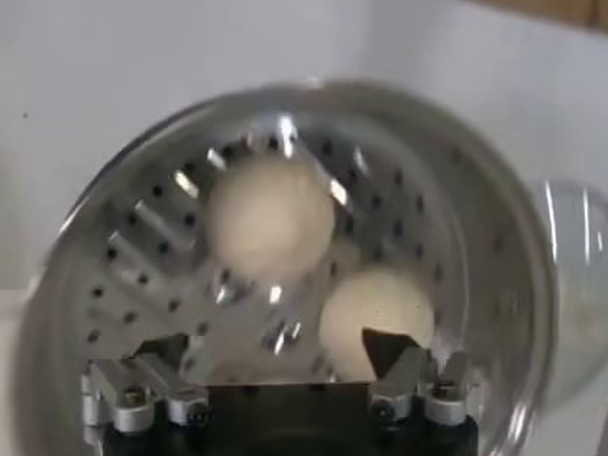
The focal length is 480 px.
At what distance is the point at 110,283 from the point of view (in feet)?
0.893

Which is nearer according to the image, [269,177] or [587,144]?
[269,177]

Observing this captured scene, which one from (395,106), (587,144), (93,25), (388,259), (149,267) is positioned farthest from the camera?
(587,144)

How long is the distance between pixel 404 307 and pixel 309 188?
0.106 metres

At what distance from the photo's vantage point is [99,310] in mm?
272

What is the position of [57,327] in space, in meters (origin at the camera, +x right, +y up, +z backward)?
(-0.134, -0.054, -0.247)

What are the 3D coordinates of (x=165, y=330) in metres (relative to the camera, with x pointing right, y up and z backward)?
(-0.087, -0.064, -0.289)

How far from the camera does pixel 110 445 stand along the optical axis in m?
0.138

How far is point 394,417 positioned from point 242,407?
1.88 inches

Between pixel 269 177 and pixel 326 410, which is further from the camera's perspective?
pixel 269 177

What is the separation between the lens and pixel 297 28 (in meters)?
0.423

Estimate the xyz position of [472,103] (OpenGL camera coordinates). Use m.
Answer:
(0.166, 0.124, -0.493)

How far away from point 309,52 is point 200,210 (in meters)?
0.217

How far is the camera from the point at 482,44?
48.2cm

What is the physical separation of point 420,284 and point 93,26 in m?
0.321

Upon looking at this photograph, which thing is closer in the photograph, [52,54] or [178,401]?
[178,401]

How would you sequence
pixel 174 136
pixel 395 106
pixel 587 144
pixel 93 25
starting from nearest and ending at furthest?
pixel 174 136, pixel 395 106, pixel 93 25, pixel 587 144

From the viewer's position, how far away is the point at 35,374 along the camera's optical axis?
0.230 metres

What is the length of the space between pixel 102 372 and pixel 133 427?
3.1cm

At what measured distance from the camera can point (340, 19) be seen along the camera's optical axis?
1.422 feet

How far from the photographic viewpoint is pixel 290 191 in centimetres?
25.6

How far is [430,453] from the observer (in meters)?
0.135

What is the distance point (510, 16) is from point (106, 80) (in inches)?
15.16
